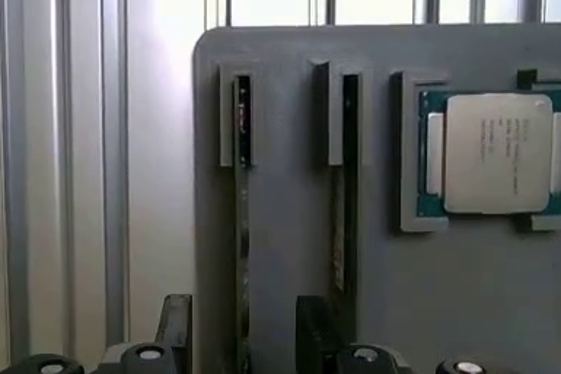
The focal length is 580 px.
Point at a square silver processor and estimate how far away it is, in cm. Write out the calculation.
Position in the image: (499, 133)
Opposite edges: (499, 93), (499, 213)
Size in the image = 213 − 93 = 120 px
True size ≈ 4.2 cm
Depth = focal length × true size ÷ size in the image = 580 × 4.2 ÷ 120 = 20.3 cm
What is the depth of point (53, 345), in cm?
22.9
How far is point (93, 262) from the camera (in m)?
0.226
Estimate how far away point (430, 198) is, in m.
0.204
